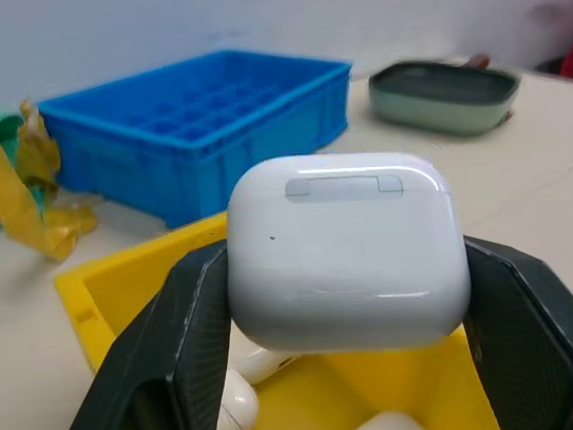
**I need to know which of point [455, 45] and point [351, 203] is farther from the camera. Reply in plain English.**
point [455, 45]

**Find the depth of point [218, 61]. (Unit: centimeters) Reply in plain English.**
The depth is 60.6 centimeters.

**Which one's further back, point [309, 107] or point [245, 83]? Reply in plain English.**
That's point [245, 83].

